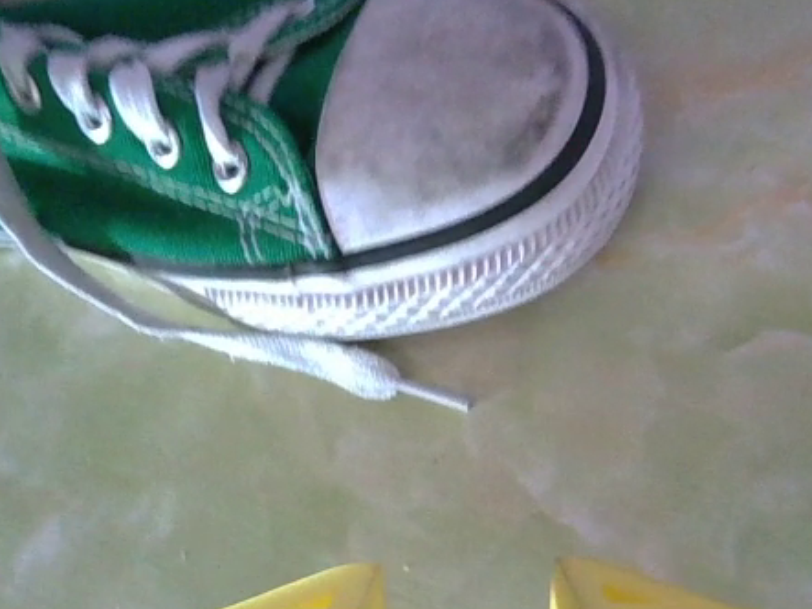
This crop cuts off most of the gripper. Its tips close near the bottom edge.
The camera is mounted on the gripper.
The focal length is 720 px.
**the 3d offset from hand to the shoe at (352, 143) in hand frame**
2.1 centimeters to the left / 4.5 centimeters up / 6.6 centimeters forward

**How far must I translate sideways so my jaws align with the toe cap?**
0.1 centimeters to the left

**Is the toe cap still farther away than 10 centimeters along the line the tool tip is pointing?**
no

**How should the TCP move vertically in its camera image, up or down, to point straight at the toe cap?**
up

